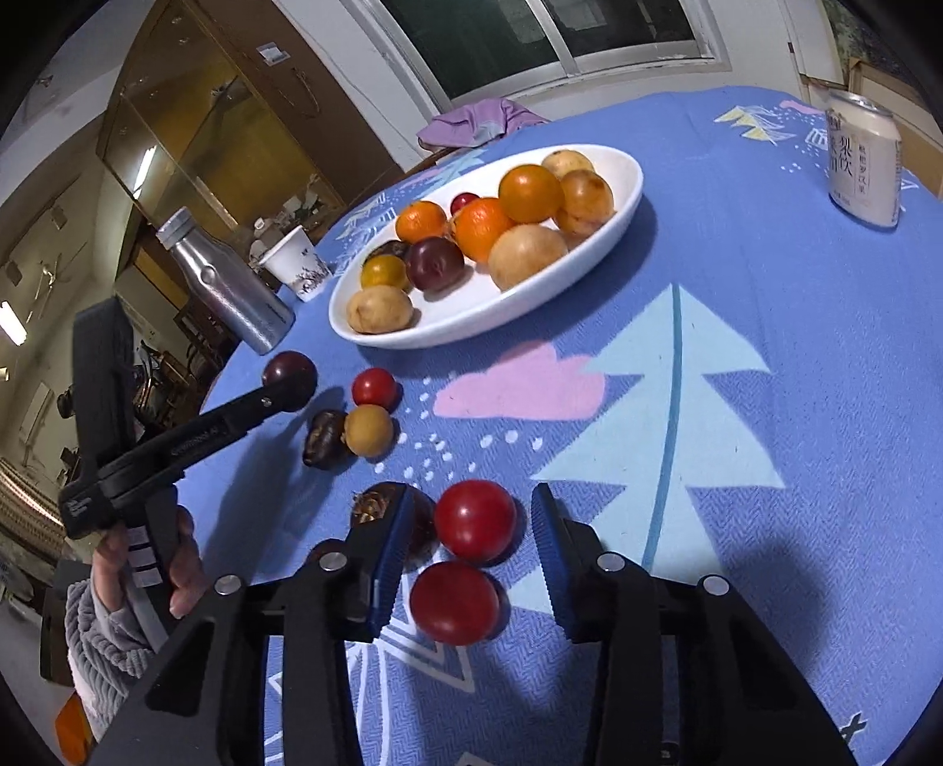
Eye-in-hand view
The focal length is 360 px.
Measured across, the red cherry tomato at 476,529 comes to 3 centimeters.
